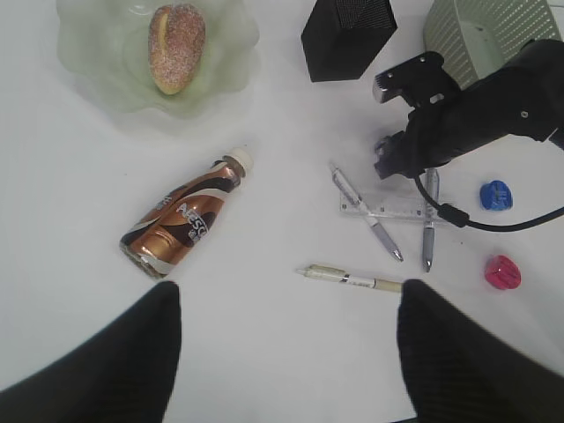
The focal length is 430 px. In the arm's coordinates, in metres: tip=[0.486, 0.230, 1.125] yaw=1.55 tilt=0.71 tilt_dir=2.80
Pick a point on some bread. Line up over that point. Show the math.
Bread: pixel (177, 30)
Going straight down, the gripper lands at: (195, 323)
Error right in the picture ≈ -0.044 m
Error up in the picture ≈ 0.308 m
Picture right, in the arm's axes = (cos(yaw), sin(yaw)) = (cos(1.55), sin(1.55)) = (0.021, 1.000)
Picture up, in the arm's axes = (-sin(yaw), cos(yaw)) = (-1.000, 0.021)
Move = error right × picture right + error up × picture up = -0.044 × (0.021, 1.000) + 0.308 × (-1.000, 0.021) = (-0.309, -0.038) m
Target = tip + move = (0.486, 0.230) + (-0.309, -0.038) = (0.177, 0.192) m
Length of the move = √((-0.309)² + (-0.038)²) = 0.311 m
Lined up before moving (within 0.02 m)? 0.311 ≥ 0.02, so no
